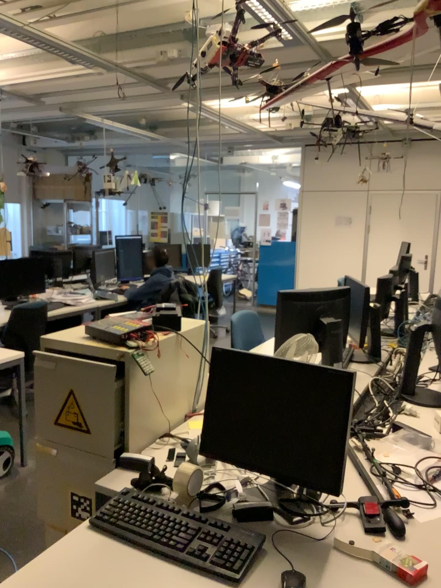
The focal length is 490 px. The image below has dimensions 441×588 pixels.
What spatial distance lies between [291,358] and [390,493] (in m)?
0.56

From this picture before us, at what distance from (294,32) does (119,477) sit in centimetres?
144

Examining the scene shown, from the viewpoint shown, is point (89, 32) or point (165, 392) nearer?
point (165, 392)

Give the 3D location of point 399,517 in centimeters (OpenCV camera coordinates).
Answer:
(51, 65, 139)

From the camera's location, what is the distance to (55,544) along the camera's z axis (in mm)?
1250

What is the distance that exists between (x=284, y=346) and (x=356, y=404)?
2.04 ft

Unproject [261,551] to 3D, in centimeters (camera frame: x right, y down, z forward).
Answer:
(11, 67, 124)

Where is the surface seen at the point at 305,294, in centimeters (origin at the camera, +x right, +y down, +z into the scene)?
(45, 3, 258)

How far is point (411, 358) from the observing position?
8.16ft

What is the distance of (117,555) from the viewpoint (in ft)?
3.99

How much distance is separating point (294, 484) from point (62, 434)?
0.86 metres

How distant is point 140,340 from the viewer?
182 cm

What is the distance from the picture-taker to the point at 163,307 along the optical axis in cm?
205

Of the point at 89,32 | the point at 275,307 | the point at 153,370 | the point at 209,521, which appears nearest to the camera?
the point at 209,521

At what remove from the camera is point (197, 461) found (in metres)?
1.68

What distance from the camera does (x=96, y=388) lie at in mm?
1729

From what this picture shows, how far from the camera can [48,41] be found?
3523mm

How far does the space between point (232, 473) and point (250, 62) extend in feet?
6.20

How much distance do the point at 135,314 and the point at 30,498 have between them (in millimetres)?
1489

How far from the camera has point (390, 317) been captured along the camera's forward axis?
386cm

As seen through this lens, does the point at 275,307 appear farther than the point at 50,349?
Yes

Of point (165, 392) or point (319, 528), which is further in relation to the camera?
point (165, 392)

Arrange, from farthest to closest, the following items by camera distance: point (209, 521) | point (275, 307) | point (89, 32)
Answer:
1. point (89, 32)
2. point (275, 307)
3. point (209, 521)
